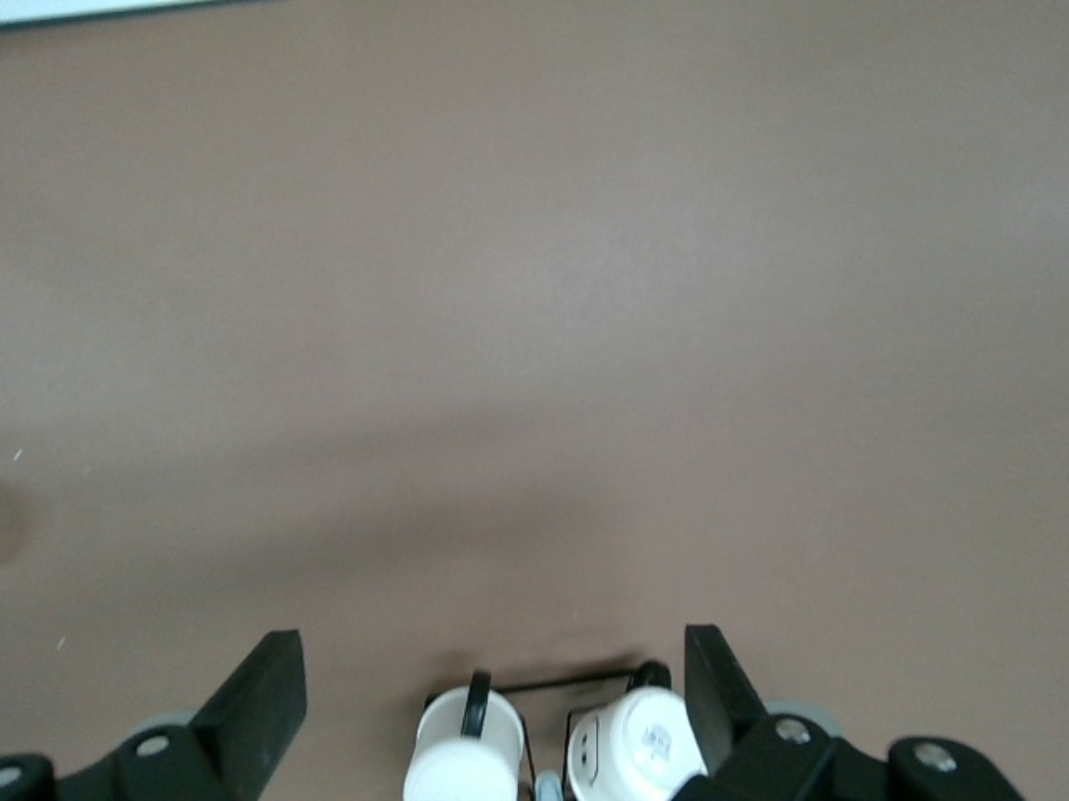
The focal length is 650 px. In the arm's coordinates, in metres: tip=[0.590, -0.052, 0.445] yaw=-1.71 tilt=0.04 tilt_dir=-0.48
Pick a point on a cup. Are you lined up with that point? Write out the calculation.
Cup: pixel (470, 735)
Where the gripper would land: (516, 429)
Offset right in the image ≈ -0.038 m
Offset up in the image ≈ -0.226 m
Image right, in the arm's axes = (cos(yaw), sin(yaw)) = (cos(-1.71), sin(-1.71)) = (-0.139, -0.990)
Image up, in the arm's axes = (-sin(yaw), cos(yaw)) = (0.990, -0.139)
Move = offset right × image right + offset up × image up = -0.038 × (-0.139, -0.990) + (-0.226) × (0.990, -0.139) = (-0.218, 0.069) m
Target = tip + move = (0.590, -0.052) + (-0.218, 0.069) = (0.372, 0.017) m
Distance to move = √((-0.218)² + 0.069²) = 0.229 m
Lined up (within 0.02 m)? 0.229 ≥ 0.02, so no
